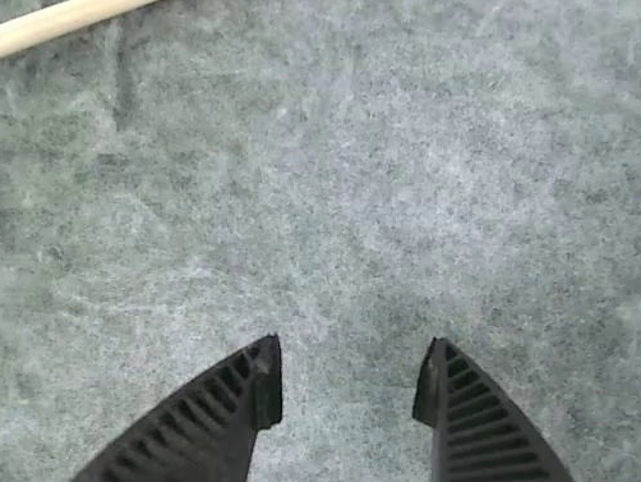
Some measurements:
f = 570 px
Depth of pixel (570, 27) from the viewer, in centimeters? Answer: 18 centimetres
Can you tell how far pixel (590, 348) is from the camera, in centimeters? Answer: 16 centimetres
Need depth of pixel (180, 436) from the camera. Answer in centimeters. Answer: 10 centimetres
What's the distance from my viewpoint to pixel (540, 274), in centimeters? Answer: 16 centimetres
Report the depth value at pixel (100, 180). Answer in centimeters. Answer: 18 centimetres
